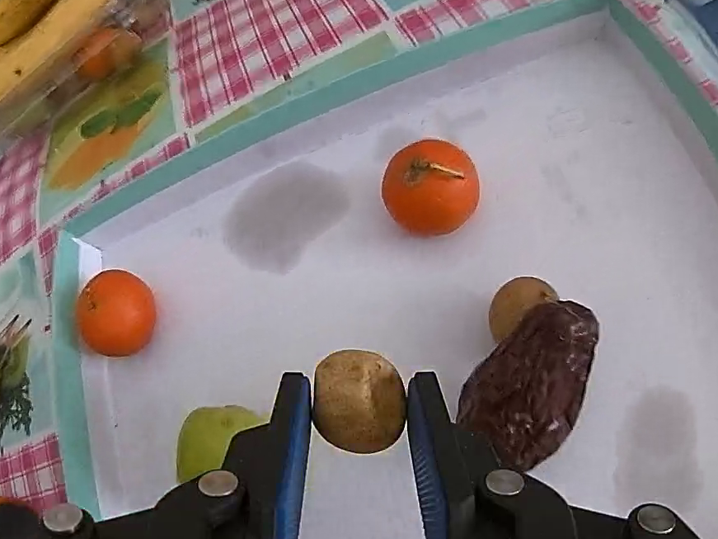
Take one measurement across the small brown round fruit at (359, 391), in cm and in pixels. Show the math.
Real span ≈ 2.4 cm
Edges: (359, 350), (359, 452)
Apparent span = 452 − 350 = 102 px
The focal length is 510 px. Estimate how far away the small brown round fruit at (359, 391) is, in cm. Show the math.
Distance from the camera = focal length × real span ÷ apparent span = 510 × 2.4 ÷ 102 = 12.0 cm
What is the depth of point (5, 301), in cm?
27.3
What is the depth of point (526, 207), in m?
0.189
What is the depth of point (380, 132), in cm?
22.3
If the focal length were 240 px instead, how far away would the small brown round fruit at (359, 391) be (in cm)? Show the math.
Distance from the camera = focal length × real span ÷ apparent span = 240 × 2.4 ÷ 102 = 5.6 cm
